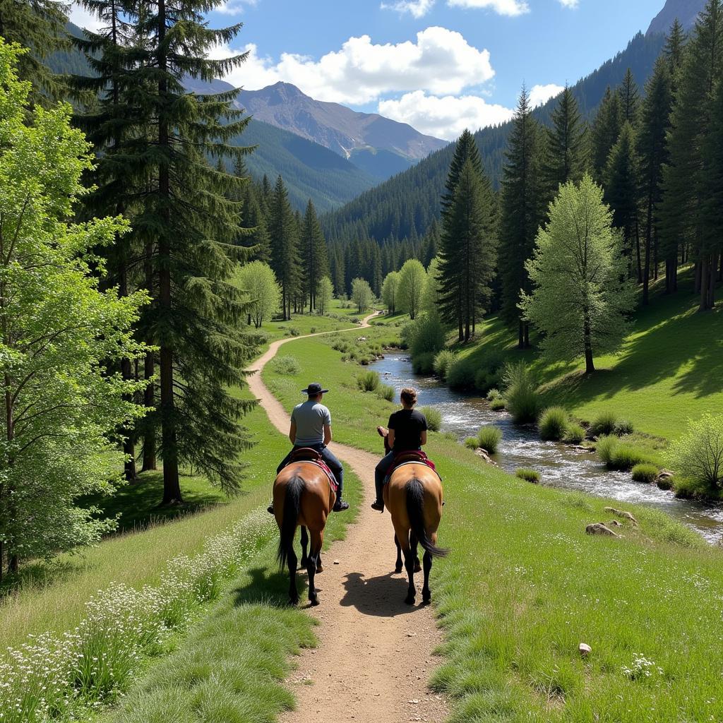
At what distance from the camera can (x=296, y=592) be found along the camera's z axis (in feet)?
26.2

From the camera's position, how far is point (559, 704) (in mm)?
4762

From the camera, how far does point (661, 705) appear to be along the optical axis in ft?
14.3

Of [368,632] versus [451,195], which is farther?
[451,195]

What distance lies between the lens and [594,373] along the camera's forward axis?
36.7m

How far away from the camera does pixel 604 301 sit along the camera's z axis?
118 feet

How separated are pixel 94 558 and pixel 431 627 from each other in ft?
33.2

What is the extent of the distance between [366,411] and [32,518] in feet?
78.8

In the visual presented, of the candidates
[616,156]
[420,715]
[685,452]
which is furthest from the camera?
[616,156]

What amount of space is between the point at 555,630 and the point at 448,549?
212 centimetres

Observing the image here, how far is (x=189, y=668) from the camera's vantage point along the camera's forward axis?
533 centimetres

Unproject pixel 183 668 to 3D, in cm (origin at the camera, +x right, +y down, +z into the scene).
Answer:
(-211, 364, 536)

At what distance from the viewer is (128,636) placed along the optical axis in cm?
609

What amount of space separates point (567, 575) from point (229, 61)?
18.2m

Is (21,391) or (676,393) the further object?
(676,393)

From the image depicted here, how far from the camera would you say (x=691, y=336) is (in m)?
35.8

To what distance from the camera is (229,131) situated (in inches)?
643

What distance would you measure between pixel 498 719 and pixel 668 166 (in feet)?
176

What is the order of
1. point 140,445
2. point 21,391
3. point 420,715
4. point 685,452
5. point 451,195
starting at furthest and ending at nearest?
point 451,195, point 140,445, point 685,452, point 21,391, point 420,715

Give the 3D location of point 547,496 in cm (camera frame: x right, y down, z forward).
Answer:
(719, 522, 1747)

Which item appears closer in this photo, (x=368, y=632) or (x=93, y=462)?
(x=368, y=632)

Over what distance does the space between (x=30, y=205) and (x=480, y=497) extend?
15235 millimetres

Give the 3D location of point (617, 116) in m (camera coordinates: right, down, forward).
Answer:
(35.23, -33.67, 62.25)
